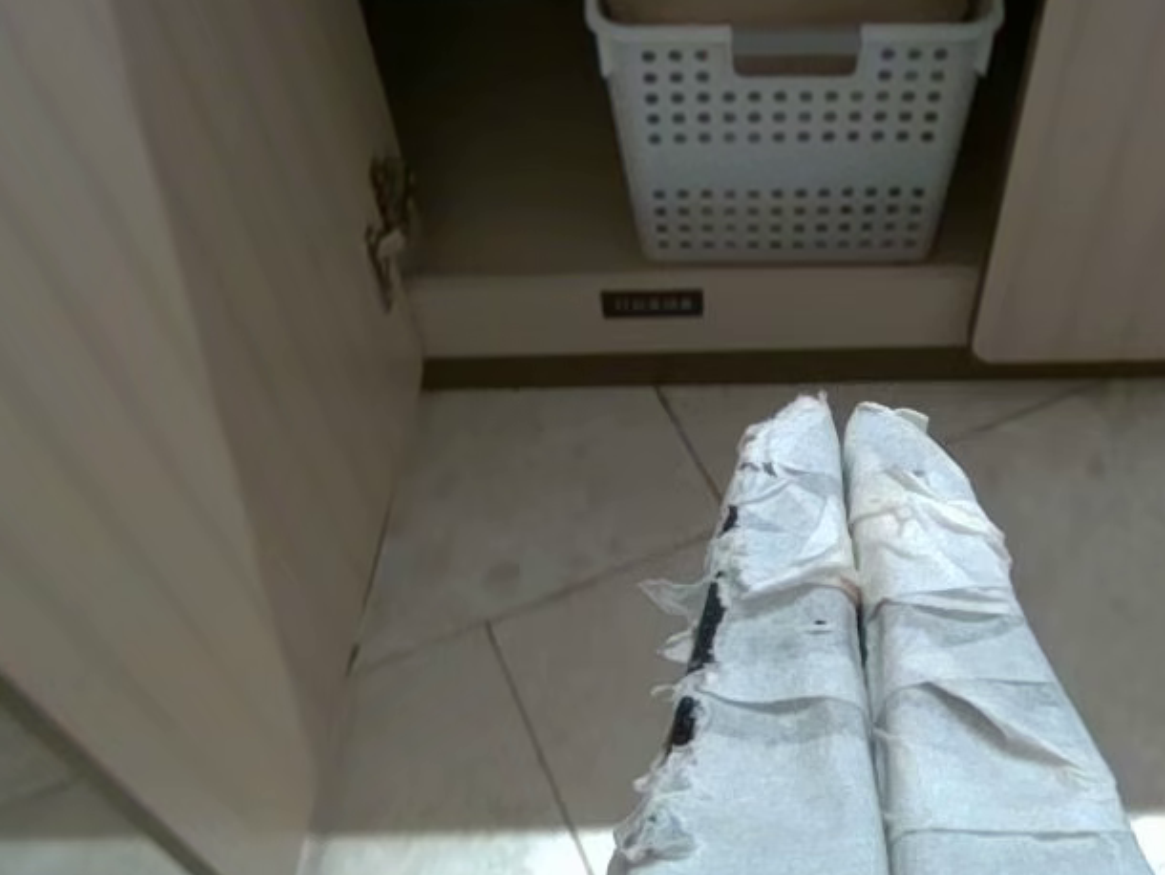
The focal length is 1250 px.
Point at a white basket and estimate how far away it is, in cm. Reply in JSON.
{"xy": [787, 167], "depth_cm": 85.1}
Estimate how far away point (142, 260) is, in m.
0.518
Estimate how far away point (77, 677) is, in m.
0.483
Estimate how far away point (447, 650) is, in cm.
83.5
